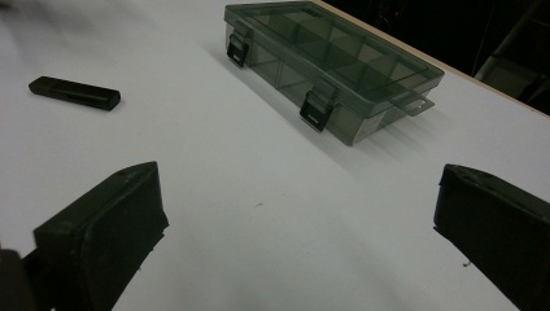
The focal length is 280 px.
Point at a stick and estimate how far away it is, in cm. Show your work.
Location: (73, 91)
Endpoints: (32, 82), (118, 102)
Apparent size = sqrt((118 - 32)^2 + (102 - 82)^2) = 88 px
Real size: about 6.4 cm
Depth = focal length * real size / apparent size = 280 * 6.4 / 88 = 20.4 cm
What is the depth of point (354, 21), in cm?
57.3
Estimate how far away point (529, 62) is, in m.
1.422
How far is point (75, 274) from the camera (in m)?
0.054
